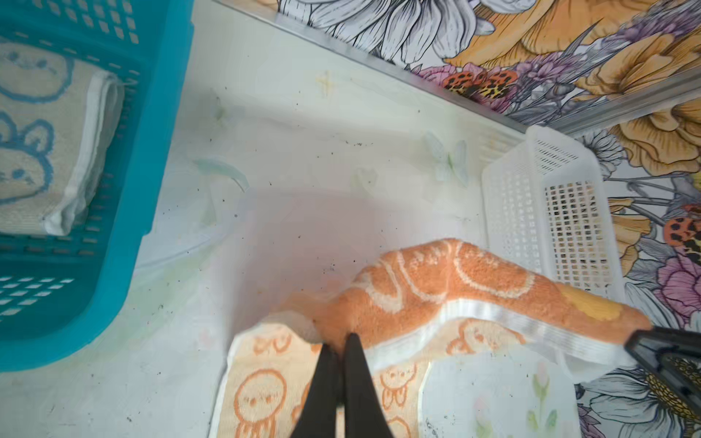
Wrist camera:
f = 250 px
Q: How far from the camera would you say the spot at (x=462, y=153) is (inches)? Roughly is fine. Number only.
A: 18
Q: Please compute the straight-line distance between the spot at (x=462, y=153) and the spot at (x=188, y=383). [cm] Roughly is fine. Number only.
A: 50
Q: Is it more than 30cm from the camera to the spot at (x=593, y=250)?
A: yes
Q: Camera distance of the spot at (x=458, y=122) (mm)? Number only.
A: 472
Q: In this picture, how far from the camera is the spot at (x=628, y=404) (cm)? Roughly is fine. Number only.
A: 50
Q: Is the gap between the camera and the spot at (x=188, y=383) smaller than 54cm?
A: yes
